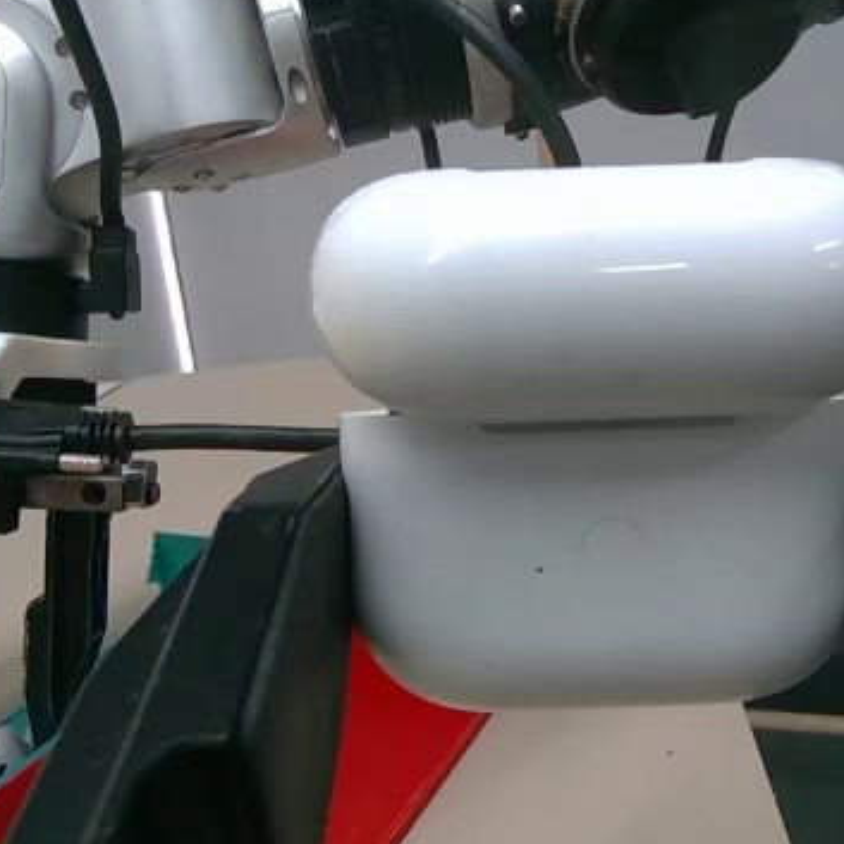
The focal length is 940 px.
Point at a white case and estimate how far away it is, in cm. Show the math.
Location: (606, 474)
Opposite edges: (606, 168), (629, 703)
Size in the image = sqrt((629 - 606)**2 + (703 - 168)**2) = 535 px
Actual size ~ 4.8 cm
Distance from the camera = focal length * actual size / size in the image = 940 * 4.8 / 535 = 8.4 cm
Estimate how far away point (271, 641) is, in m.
0.065
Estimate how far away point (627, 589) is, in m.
0.085
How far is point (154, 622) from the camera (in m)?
0.067
